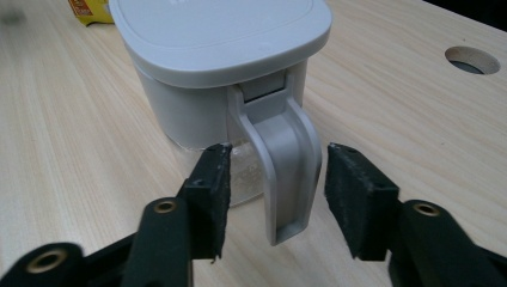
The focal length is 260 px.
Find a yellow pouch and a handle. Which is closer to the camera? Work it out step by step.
Yellow pouch: at (90, 14), depth ≈ 30.1 cm
Handle: at (272, 120), depth ≈ 9.6 cm
Comparison: 9.6 < 30.1
Closer to the camera: handle
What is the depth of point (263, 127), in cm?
9.4
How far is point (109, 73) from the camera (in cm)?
25.5
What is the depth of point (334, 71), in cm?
25.4
